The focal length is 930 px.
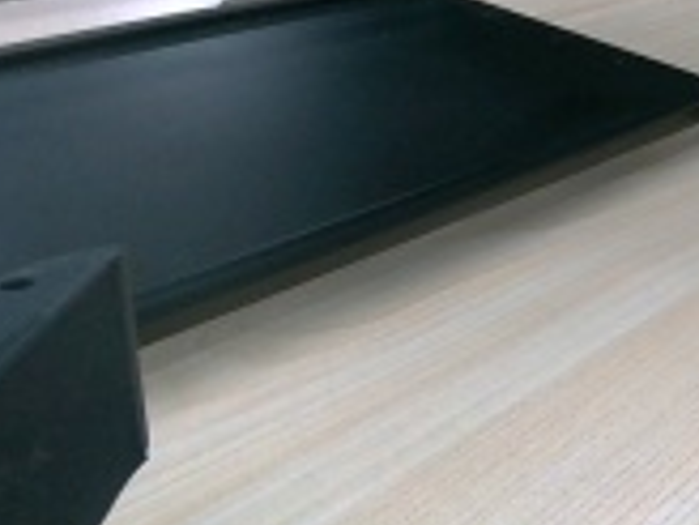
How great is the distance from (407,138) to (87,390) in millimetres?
266

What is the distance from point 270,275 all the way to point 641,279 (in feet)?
0.35

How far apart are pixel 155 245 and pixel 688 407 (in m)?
0.16

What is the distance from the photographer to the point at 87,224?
0.29 metres

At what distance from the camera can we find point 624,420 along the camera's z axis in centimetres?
21.5

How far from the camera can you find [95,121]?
0.36 metres

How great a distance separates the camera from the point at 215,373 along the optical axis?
0.777 ft

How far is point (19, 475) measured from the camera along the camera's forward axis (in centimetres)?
7.7

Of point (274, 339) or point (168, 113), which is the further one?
point (168, 113)

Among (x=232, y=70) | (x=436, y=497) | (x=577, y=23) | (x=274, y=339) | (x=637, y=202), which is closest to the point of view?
(x=436, y=497)

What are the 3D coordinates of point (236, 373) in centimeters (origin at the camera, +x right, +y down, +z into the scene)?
(-2.7, 2.7, 23.6)

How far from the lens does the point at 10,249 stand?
279 millimetres

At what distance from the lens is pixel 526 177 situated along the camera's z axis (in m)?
0.31

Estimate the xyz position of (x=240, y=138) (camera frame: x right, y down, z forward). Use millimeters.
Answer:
(-38, -45, 344)

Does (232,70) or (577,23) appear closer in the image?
(232,70)

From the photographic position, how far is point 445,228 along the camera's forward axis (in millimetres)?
298

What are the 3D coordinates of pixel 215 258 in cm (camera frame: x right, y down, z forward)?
(-3.7, -0.2, 27.3)

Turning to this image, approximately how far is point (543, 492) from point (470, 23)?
31.9cm

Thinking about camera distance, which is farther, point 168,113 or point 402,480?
point 168,113

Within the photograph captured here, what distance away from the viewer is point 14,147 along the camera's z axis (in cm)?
33.8

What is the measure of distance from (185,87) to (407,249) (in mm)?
145

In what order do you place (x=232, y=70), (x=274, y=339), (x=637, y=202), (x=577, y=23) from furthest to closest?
(x=577, y=23)
(x=232, y=70)
(x=637, y=202)
(x=274, y=339)

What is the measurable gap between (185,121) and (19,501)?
0.953 ft
